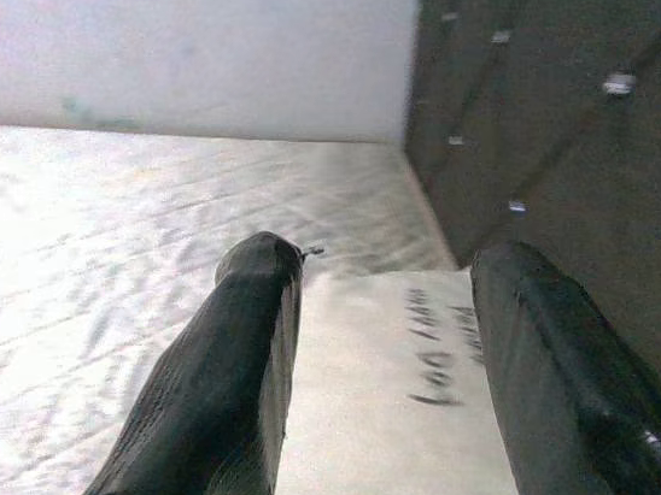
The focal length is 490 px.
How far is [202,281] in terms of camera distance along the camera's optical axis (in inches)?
29.35

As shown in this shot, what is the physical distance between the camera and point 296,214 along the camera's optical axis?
3.070 ft

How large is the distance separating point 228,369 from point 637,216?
16.28 inches

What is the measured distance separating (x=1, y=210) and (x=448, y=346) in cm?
85.2

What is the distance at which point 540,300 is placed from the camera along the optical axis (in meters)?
0.074

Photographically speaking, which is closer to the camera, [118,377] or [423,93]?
[118,377]

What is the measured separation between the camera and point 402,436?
32.8 centimetres

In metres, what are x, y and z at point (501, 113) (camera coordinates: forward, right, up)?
(0.642, 0.227, 0.178)

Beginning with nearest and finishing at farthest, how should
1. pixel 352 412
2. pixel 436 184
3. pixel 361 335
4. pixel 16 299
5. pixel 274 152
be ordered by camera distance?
pixel 352 412 < pixel 361 335 < pixel 16 299 < pixel 436 184 < pixel 274 152

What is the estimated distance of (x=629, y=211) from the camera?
392 millimetres

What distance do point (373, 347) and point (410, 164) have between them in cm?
80.1

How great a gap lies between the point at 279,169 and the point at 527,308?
106.4cm

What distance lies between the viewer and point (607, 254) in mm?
420

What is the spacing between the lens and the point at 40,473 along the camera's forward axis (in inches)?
18.87

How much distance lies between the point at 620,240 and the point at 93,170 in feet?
3.282

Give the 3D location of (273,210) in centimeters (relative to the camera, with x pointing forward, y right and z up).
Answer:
(94.5, -10.9, 7.2)

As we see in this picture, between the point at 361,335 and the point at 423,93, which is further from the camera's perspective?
the point at 423,93

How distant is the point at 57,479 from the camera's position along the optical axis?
474 mm

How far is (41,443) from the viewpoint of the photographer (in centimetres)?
50.5

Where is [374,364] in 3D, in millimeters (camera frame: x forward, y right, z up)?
(389, 35, -92)

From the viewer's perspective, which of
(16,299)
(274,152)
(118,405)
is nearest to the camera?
(118,405)

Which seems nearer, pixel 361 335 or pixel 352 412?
pixel 352 412
